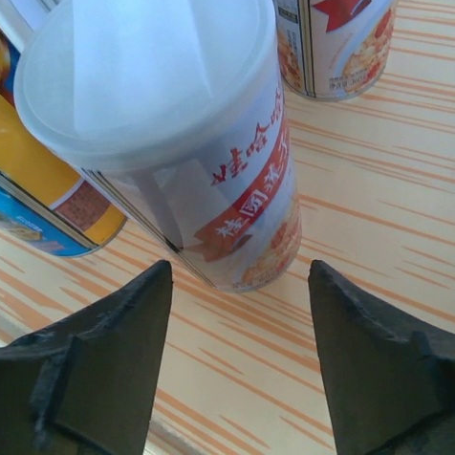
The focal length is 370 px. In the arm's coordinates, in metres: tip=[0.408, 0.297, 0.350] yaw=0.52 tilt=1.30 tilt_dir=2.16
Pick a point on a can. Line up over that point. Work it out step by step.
Can: pixel (333, 38)
Going straight down, the gripper lands at: (239, 267)
Offset right in the picture ≈ 0.048 m
Offset up in the picture ≈ 0.107 m
Picture right, in the arm's axes = (cos(yaw), sin(yaw)) = (cos(0.52), sin(0.52)) = (0.868, 0.497)
Picture up, in the arm's axes = (-sin(yaw), cos(yaw)) = (-0.497, 0.868)
Move = offset right × picture right + offset up × picture up = 0.048 × (0.868, 0.497) + 0.107 × (-0.497, 0.868) = (-0.012, 0.117) m
New position = tip + move = (0.408, 0.297) + (-0.012, 0.117) = (0.396, 0.414) m
Distance to move = √((-0.012)² + 0.117²) = 0.118 m
Already lined up (within 0.02 m)? 0.118 ≥ 0.02, so no
